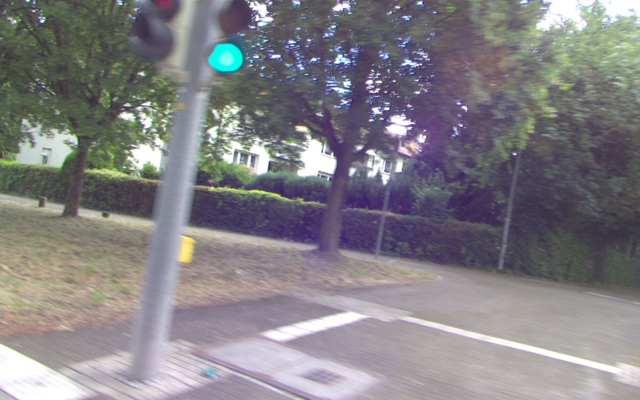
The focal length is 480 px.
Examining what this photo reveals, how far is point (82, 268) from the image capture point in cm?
697

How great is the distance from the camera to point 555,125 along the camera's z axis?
13.9 m

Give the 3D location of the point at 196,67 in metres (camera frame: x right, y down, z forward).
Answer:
(-0.91, -0.94, 3.62)

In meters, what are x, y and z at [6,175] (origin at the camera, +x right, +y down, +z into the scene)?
(-15.42, -1.14, 24.60)

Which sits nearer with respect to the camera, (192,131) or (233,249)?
(192,131)

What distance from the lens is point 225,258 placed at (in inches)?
364

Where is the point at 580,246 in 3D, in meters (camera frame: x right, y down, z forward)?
(9.76, 1.69, 17.13)

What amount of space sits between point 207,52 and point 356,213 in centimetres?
1387

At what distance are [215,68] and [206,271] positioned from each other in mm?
5037

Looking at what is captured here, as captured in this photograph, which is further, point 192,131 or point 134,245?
point 134,245

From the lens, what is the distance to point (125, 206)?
66.6 ft

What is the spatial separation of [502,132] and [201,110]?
6025 millimetres

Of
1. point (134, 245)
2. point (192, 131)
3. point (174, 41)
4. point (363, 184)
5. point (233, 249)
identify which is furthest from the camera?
point (363, 184)

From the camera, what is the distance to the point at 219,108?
7585mm

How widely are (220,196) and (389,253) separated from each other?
22.7 ft

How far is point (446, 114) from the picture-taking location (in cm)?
816

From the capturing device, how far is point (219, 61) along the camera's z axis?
3.47m

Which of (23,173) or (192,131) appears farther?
(23,173)

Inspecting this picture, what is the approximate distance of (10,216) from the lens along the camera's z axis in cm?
1148

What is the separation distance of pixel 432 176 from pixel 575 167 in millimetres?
5986

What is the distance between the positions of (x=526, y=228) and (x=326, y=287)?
9917 mm

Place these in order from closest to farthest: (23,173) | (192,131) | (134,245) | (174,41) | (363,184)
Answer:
(174,41), (192,131), (134,245), (363,184), (23,173)

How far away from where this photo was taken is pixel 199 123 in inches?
147
